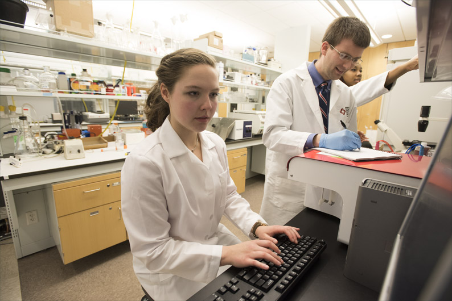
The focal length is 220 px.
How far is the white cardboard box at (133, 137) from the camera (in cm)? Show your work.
Endpoints: (121, 136), (145, 136)
Physical size ≈ 23.6 cm
Size in the image = 145 - 121 = 24 px
Distance from the camera = focal length · physical size / size in the image = 220 · 23.6 / 24 = 216.3 cm
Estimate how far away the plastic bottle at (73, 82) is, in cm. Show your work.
Endpoints: (72, 73), (74, 90)
Physical size ≈ 14.8 cm
Size in the image = √((74 - 72)² + (90 - 73)²) = 17 px
Distance from the camera = focal length · physical size / size in the image = 220 · 14.8 / 17 = 191.5 cm
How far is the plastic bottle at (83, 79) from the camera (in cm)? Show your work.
Endpoints: (83, 68), (83, 90)
Physical size ≈ 20.0 cm
Size in the image = 90 - 68 = 22 px
Distance from the camera = focal length · physical size / size in the image = 220 · 20.0 / 22 = 200.0 cm
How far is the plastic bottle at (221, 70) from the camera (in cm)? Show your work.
Endpoints: (220, 61), (220, 82)
Physical size ≈ 27.3 cm
Size in the image = 82 - 61 = 21 px
Distance from the camera = focal length · physical size / size in the image = 220 · 27.3 / 21 = 286.0 cm
